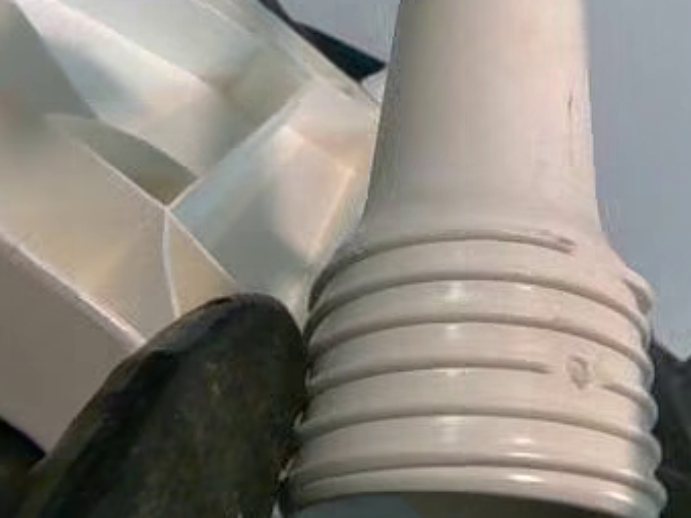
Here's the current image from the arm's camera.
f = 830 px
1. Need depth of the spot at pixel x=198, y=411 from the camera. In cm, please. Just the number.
7.6
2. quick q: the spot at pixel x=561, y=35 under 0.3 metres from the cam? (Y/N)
Y.
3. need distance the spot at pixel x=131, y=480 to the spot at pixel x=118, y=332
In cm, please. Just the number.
8.7
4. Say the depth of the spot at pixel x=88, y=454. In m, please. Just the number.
0.069
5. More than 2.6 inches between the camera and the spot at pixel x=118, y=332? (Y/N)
Y.
